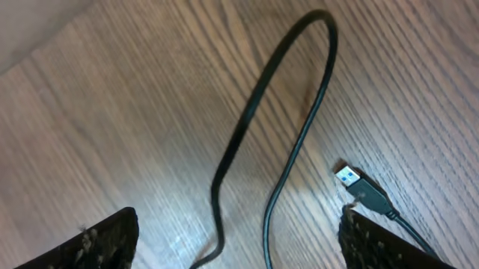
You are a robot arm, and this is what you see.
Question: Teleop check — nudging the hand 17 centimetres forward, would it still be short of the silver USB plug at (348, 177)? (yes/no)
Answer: No.

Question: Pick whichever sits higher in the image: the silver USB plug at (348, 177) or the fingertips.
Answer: The silver USB plug at (348, 177) is higher in the image.

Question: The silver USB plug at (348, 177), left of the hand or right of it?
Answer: The answer is right.

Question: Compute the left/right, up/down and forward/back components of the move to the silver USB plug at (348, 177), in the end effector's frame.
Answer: Move 7.8 centimetres to the right, 3.1 centimetres down and 7.1 centimetres forward.

